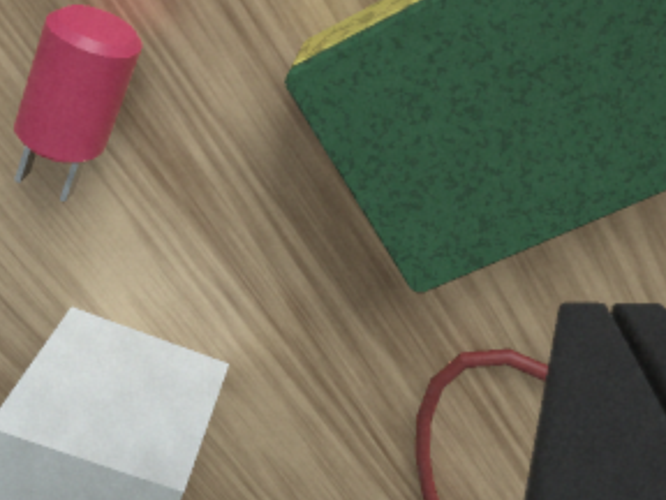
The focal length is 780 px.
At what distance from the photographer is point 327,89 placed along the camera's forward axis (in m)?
0.180

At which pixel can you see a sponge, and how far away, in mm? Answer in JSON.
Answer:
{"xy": [556, 72], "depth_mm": 171}

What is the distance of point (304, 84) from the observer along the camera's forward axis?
0.590 feet

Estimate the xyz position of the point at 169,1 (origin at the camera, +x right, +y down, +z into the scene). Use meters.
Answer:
(-0.042, -0.065, 0.204)

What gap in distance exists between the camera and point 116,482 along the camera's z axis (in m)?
0.220

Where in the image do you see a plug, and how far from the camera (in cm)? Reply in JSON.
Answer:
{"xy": [75, 89], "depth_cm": 19.3}

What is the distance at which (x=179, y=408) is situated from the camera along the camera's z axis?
24.2 centimetres

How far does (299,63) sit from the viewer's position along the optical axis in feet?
0.595

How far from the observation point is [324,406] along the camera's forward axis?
27.0cm

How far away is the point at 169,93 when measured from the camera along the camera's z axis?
217mm

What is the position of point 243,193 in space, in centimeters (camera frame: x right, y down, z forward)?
(-2.6, -1.7, 23.1)

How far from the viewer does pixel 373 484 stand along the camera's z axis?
0.941ft
